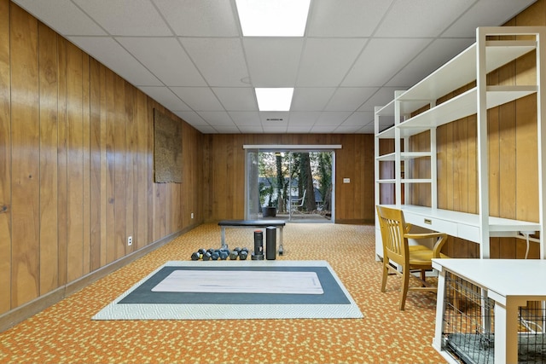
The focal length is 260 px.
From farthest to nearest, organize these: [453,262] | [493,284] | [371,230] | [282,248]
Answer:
[371,230] → [282,248] → [453,262] → [493,284]

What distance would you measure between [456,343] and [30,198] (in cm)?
318

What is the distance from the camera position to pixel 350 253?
4000 mm

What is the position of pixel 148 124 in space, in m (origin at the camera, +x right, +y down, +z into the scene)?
(-1.93, -0.90, 4.06)

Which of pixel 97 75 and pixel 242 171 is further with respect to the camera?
pixel 242 171

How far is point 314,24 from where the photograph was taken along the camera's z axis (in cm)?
218

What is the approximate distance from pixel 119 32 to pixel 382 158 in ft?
10.8

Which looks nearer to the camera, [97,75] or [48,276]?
[48,276]

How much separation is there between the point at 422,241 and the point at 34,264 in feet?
12.5

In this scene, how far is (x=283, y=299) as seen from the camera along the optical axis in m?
2.37

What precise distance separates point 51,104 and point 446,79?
3618mm

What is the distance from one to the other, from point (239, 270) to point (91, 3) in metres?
2.87

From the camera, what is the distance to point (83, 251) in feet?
8.72

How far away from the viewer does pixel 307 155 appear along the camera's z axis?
7762mm

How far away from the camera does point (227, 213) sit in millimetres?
7102

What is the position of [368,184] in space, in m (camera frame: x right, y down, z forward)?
(2.58, 0.07, 7.09)

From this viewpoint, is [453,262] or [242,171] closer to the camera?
[453,262]

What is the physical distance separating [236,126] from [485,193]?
521cm

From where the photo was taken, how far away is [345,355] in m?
1.62

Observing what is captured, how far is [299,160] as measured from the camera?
7.66 metres

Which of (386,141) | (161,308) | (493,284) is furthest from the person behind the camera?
(386,141)

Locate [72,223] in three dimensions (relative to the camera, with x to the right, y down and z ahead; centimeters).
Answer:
(-192, 40, 250)

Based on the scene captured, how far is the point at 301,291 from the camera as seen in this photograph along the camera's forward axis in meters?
2.53
